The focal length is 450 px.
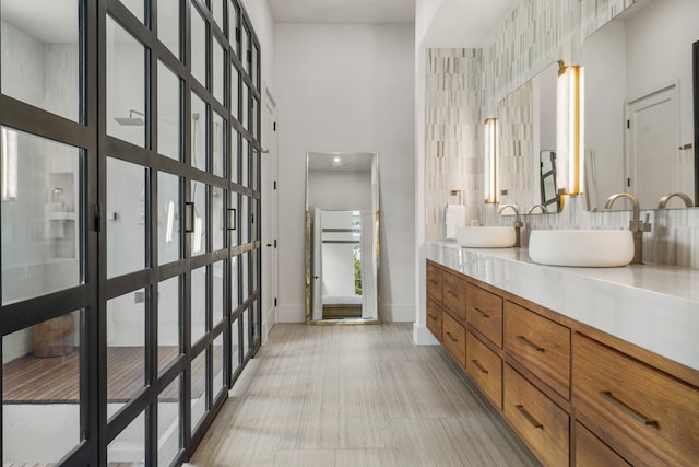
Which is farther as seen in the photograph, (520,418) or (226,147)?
(226,147)

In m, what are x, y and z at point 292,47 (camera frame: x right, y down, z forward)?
(-0.57, -1.83, 4.49)

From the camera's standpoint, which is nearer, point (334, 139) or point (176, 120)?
point (176, 120)

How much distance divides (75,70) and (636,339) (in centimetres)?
140

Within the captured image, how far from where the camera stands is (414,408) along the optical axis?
241 centimetres

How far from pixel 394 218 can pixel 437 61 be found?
5.00 feet

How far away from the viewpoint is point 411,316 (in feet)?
14.9

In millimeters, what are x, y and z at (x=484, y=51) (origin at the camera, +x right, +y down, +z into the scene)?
(1072, -1441, 3617)

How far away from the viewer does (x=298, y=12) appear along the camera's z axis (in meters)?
4.25

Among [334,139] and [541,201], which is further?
[334,139]

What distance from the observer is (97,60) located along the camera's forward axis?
109 cm

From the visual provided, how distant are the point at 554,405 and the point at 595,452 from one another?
0.24 metres

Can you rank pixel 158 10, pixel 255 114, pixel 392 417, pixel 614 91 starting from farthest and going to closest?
pixel 255 114 → pixel 392 417 → pixel 614 91 → pixel 158 10

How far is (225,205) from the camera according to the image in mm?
2432

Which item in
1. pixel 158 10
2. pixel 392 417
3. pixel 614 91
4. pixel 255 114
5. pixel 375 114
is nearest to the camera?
pixel 158 10

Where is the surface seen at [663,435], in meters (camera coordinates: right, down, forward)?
(0.64, 0.41, 0.93)

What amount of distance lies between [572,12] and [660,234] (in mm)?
1274

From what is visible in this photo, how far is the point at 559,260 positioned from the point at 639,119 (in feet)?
2.38

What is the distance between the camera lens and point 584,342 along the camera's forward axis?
1246 mm

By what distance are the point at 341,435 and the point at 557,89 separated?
6.76ft

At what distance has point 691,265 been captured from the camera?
1.55 meters

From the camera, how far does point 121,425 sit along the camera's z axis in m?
1.25

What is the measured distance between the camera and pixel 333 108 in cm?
452
